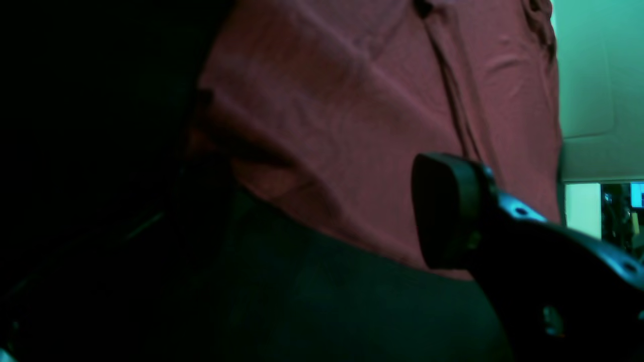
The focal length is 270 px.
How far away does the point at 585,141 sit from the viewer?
1.796ft

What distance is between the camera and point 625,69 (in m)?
0.53

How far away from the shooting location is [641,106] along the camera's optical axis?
51.1 centimetres

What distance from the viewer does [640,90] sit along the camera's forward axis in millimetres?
515

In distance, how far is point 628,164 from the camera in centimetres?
50.7

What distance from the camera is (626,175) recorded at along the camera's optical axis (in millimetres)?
505

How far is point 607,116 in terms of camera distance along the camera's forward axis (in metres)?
0.54

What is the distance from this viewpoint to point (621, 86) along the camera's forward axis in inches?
20.91

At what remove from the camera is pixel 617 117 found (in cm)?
53.2

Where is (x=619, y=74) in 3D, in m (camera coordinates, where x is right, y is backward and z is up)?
(0.585, -0.534, 0.220)
